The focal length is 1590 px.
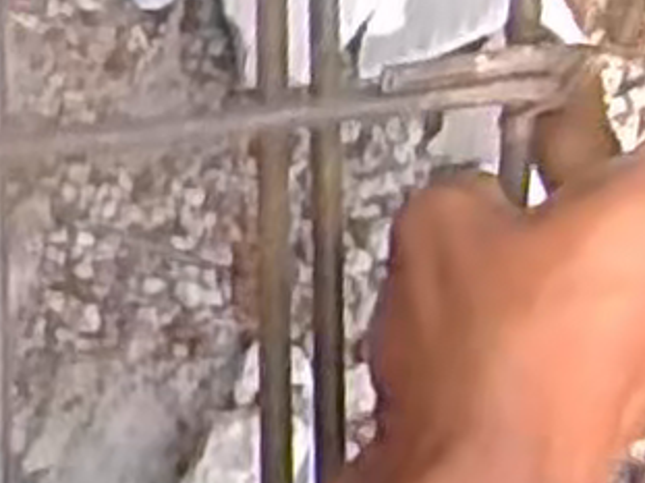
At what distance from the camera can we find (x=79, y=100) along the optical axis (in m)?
0.501

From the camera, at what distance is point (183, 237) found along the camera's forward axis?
1.670ft

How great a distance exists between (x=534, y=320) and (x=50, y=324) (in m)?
0.209

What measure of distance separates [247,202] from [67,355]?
0.078m

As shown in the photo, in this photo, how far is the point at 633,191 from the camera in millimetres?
348

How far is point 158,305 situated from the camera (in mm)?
505

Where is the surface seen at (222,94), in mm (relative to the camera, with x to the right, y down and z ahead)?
(-32, -47, 512)

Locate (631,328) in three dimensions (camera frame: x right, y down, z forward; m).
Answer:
(0.065, 0.018, 0.340)

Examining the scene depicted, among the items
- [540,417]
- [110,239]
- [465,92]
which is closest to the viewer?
[540,417]

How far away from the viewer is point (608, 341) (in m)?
0.335

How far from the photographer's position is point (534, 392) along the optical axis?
1.056ft

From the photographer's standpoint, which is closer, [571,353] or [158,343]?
[571,353]

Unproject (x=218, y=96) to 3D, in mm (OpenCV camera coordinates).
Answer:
(-33, -47, 512)

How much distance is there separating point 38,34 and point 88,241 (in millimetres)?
67

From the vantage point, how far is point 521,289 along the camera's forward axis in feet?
1.099

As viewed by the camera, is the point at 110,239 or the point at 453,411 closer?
the point at 453,411

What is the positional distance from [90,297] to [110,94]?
6.5cm

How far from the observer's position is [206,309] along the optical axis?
0.511 metres

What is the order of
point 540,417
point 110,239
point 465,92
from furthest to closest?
point 110,239 > point 465,92 > point 540,417

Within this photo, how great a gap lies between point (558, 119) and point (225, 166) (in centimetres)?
15.2

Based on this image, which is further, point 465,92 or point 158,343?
point 158,343

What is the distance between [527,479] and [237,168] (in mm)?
226

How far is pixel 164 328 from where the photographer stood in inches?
19.95
